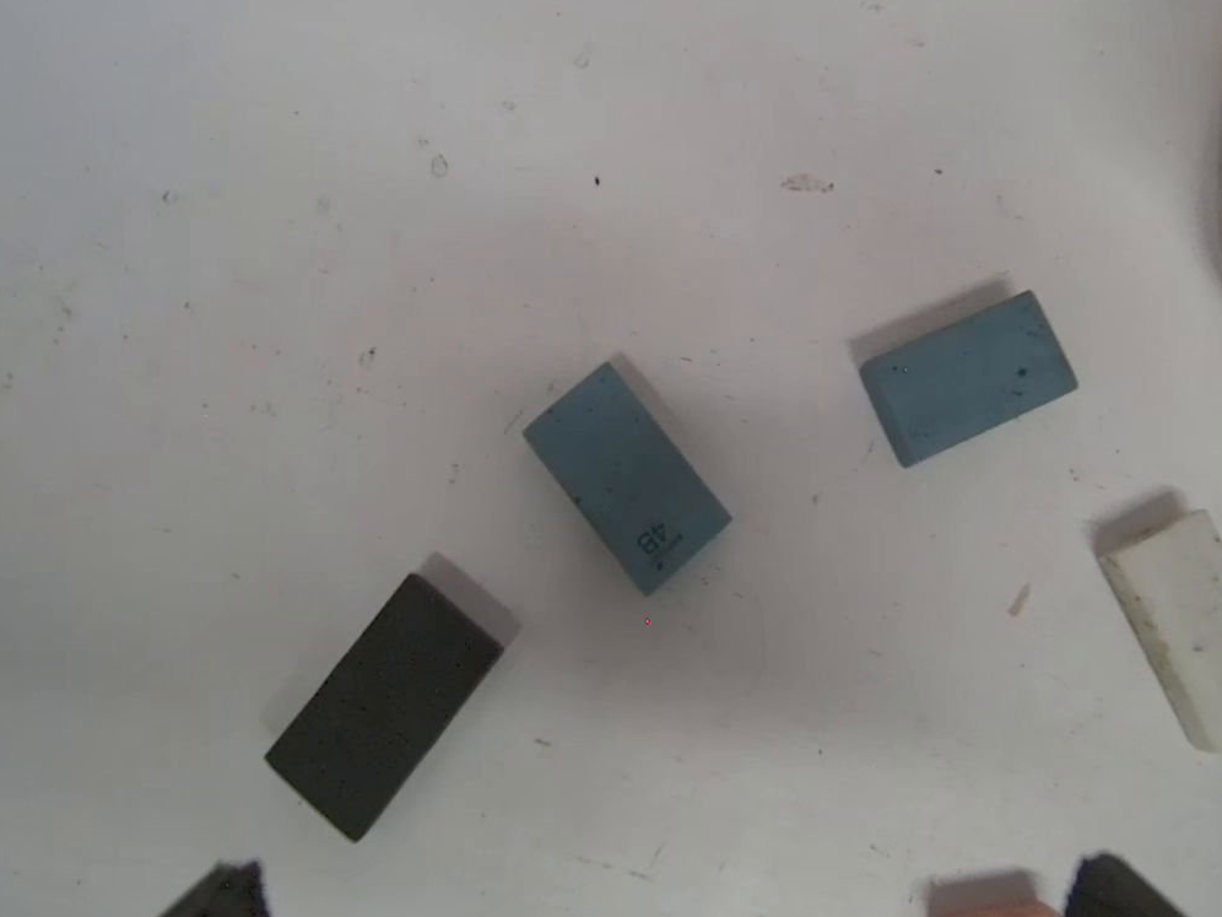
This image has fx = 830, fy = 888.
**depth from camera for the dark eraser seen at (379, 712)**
approximately 16.9 cm

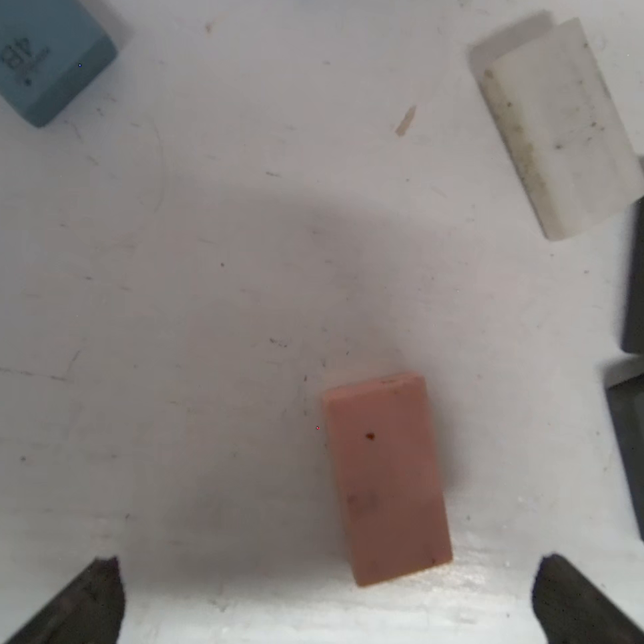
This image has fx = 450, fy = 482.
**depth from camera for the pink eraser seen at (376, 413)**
approximately 10.6 cm

